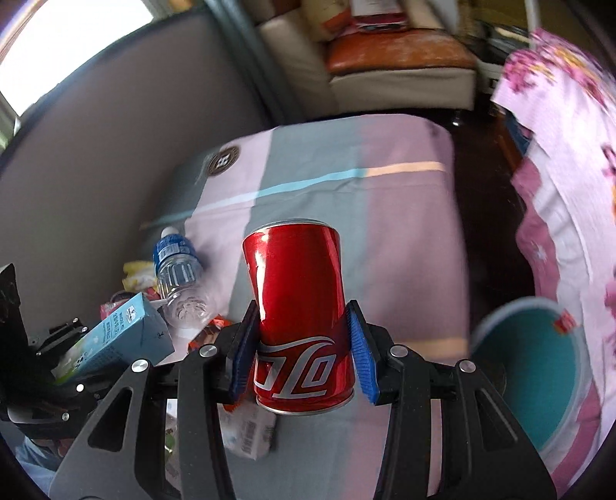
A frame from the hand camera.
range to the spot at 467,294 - 180 millimeters
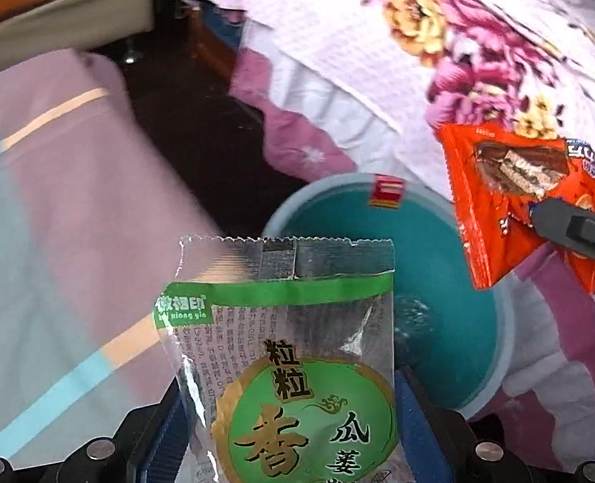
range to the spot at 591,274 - 150 millimeters
